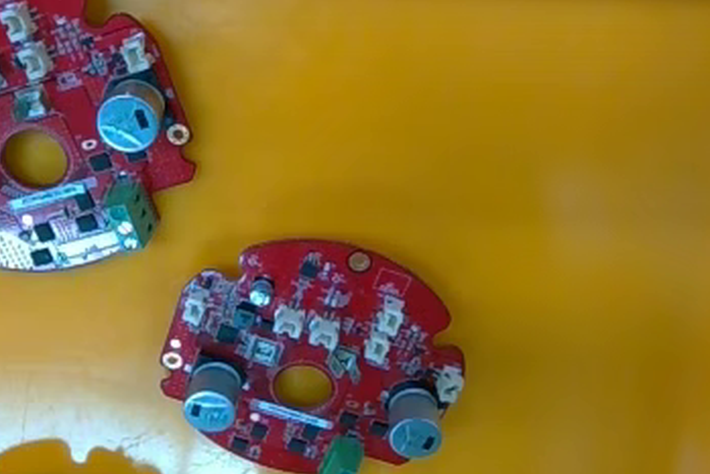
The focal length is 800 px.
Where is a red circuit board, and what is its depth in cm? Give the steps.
Position in the image: (326, 291)
Opposite edges: (163, 357), (462, 357)
Size in the image = 462 − 163 = 299 px
Real size ≈ 9.4 cm
Depth = focal length × real size / size in the image = 800 × 9.4 / 299 = 25.2 cm
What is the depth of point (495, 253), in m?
0.25
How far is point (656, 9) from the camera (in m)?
0.22
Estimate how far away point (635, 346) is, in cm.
26.0
